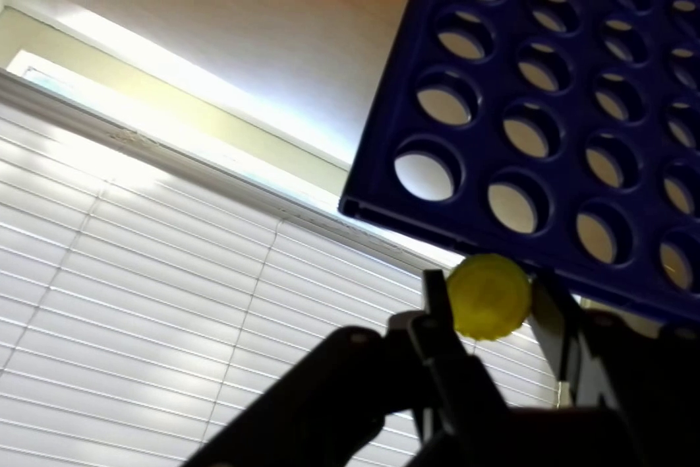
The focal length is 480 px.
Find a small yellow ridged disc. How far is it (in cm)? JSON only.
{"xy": [487, 281], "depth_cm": 15.2}
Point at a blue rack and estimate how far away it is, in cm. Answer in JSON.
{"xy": [666, 90], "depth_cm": 20.2}
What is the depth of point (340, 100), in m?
0.53
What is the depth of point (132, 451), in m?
0.49
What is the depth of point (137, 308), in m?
0.52
